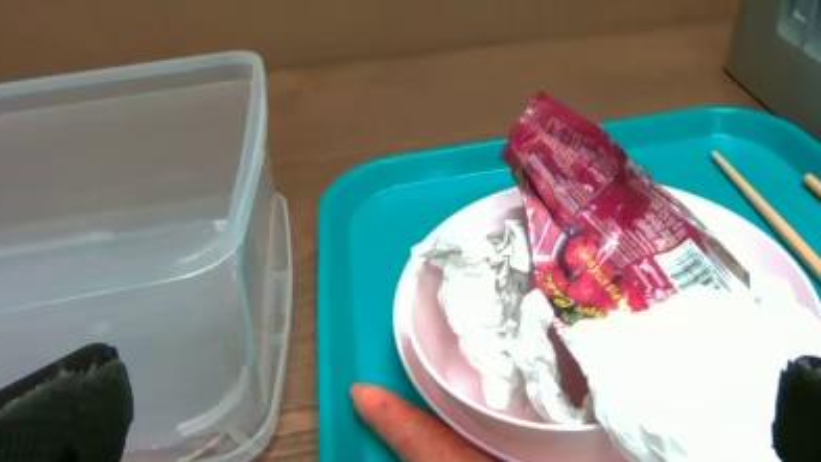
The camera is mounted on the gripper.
Query: how far till the fingertips are even with the carrot seen at (x=433, y=456)
1. 0.468 m 2. 0.097 m 3. 0.213 m
Result: 2
Query: how far till the fingertips are even with the large teal plastic tray seen at (x=395, y=195)
1. 0.183 m 2. 0.296 m
Result: 2
Query: How far across, left or right, is the large teal plastic tray seen at (x=395, y=195) from the jaws?
1. left: 0.037 m 2. right: 0.037 m
Result: 1
